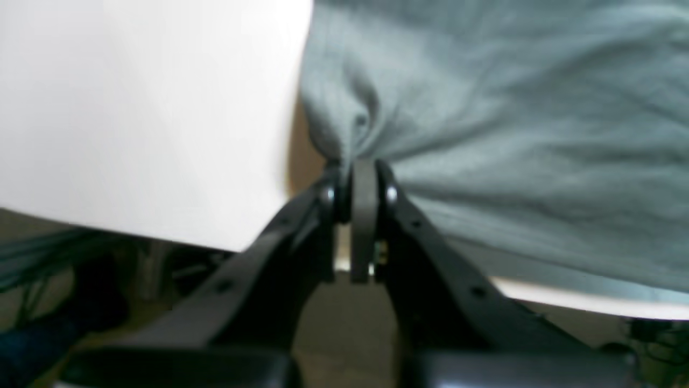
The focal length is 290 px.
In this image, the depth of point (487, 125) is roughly 145 millimetres.
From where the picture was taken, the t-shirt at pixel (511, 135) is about 147 millimetres away.
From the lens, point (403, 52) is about 141 millimetres away.
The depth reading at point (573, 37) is 146 millimetres.
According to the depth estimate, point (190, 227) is 146 millimetres from the camera.
